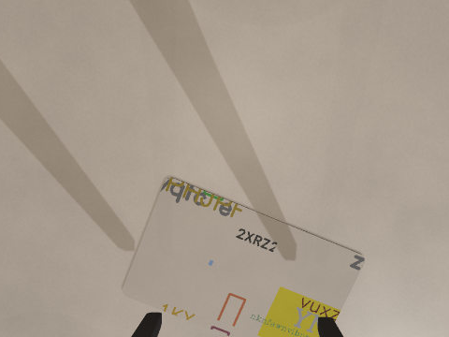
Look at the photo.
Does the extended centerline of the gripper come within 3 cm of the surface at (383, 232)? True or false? False.
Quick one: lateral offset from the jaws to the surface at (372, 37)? Right by 4.8 cm.
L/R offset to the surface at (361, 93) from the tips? Right by 4.5 cm.
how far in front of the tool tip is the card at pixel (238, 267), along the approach 2.0 cm.
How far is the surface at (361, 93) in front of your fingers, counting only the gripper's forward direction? 1.7 cm.
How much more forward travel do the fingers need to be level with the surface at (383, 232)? 1.9 cm.
